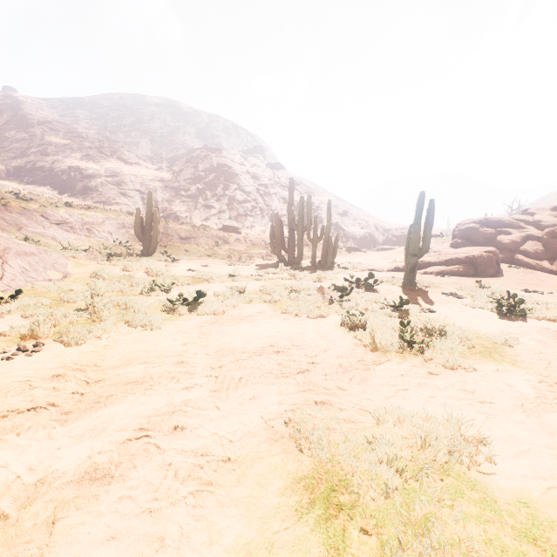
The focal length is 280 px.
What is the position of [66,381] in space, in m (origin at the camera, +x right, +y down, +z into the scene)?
(-2.46, 1.19, 3.25)

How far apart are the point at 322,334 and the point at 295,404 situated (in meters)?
2.37

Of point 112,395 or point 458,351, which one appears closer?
point 112,395

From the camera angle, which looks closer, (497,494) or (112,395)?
(497,494)

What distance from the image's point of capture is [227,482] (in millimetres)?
1964

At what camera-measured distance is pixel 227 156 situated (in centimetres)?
6262

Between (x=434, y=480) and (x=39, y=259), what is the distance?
38.8 ft

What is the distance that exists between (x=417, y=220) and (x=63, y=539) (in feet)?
36.6

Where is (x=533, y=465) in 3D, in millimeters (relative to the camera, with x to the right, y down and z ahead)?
(2018, 1474, 2205)

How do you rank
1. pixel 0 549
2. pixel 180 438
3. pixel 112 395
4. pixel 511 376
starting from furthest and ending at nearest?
1. pixel 511 376
2. pixel 112 395
3. pixel 180 438
4. pixel 0 549

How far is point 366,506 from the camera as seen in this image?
71.2 inches

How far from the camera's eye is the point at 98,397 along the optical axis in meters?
2.95

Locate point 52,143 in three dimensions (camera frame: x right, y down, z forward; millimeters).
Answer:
(-43619, -26111, 53884)

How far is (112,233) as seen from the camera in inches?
881

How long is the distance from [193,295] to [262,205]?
44.9m

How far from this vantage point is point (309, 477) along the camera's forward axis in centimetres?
201

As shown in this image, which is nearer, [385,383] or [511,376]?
[385,383]

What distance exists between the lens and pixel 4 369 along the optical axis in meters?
3.49

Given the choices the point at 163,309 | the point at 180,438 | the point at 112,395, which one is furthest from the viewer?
the point at 163,309

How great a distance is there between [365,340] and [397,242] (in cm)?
4303

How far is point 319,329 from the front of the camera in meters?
5.47

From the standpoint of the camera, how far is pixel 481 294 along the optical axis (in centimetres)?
926

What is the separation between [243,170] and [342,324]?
2292 inches
